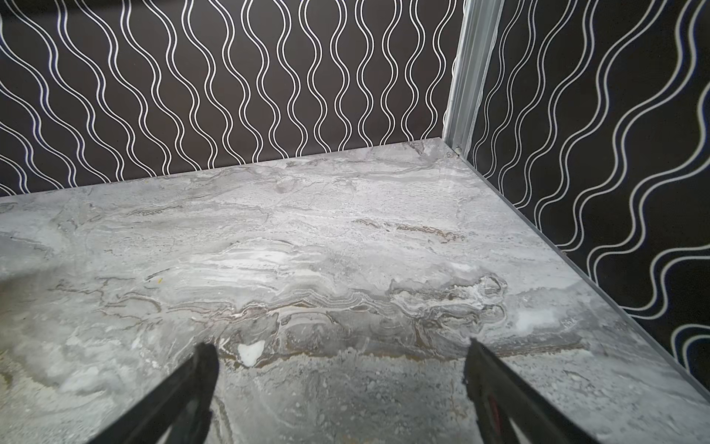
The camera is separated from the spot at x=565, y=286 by two hundred twenty-one millimetres.
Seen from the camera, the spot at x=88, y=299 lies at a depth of two hundred forty-seven millimetres.
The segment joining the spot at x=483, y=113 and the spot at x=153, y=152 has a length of five hundred eighty-seven millimetres.
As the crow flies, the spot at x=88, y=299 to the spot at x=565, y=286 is four hundred fifty-four millimetres.
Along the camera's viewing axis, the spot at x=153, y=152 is four hundred forty-four millimetres out.
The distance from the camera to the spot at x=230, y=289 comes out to two hundred forty-five millimetres.
